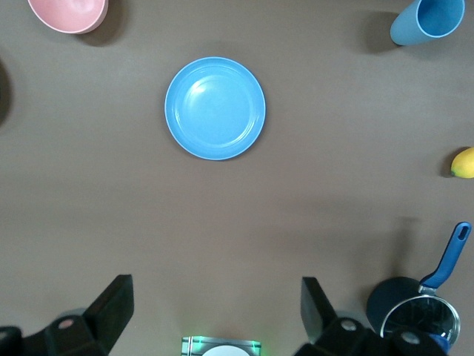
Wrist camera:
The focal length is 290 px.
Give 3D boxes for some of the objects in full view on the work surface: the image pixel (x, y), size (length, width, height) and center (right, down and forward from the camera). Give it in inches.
- blue plate: [215, 107]; [7.6, 7.6, 0.7]; [-1.7, -5.4, 22.8] in

